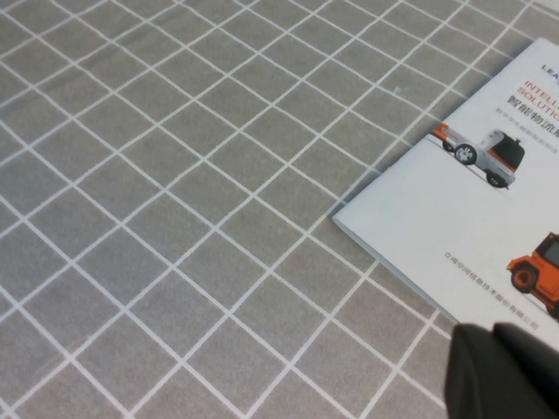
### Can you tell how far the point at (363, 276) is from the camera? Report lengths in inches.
14.0 in.

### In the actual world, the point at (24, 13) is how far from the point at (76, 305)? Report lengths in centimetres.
28.9 cm.

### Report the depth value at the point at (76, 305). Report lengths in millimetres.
328 mm.

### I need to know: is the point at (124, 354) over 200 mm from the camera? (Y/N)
Y.

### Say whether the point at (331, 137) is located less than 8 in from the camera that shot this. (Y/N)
N.

